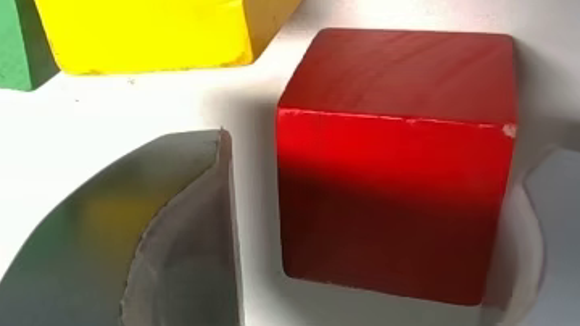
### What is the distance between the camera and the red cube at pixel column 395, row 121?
Approximately 104 mm

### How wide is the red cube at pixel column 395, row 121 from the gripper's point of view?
Approximately 39 mm

